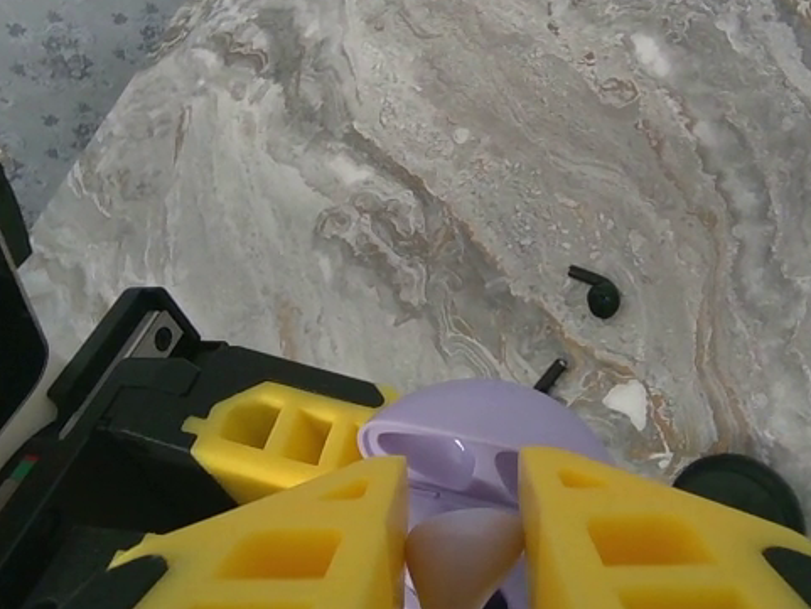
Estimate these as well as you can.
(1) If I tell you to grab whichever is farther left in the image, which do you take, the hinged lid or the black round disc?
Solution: the hinged lid
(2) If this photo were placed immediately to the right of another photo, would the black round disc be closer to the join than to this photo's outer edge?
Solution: no
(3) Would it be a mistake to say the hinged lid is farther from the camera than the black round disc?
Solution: yes
